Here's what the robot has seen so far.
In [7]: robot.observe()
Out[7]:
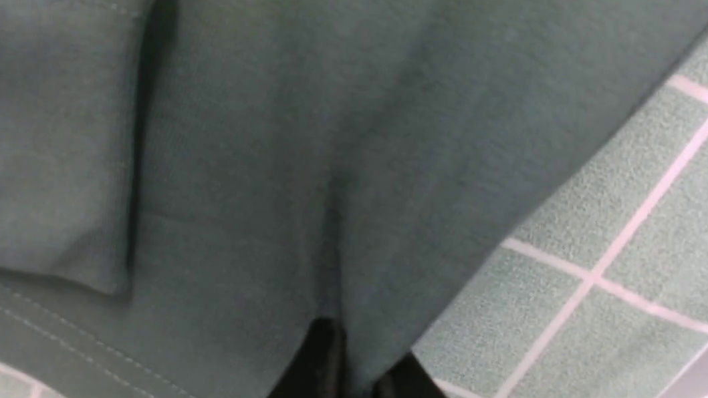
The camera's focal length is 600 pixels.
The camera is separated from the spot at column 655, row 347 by 0.164m.
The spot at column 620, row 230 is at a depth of 0.149m.
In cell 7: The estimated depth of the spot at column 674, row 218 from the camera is 0.147m.
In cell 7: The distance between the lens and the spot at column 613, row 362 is 0.166m.
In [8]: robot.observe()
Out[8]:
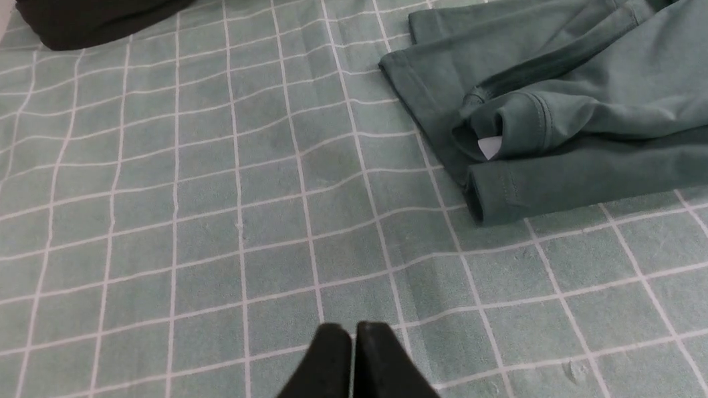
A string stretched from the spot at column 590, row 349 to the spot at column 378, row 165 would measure 0.185m.
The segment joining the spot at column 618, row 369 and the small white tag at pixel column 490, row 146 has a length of 0.147m.
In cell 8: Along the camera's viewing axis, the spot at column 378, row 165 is 0.434m out.
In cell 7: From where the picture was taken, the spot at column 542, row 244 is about 0.150m away.
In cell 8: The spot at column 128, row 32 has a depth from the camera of 0.589m.
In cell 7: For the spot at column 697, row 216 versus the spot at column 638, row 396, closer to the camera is the spot at column 697, row 216.
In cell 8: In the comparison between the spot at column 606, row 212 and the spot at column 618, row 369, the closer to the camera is the spot at column 618, row 369.
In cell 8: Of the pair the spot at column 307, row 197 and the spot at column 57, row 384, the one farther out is the spot at column 307, row 197.
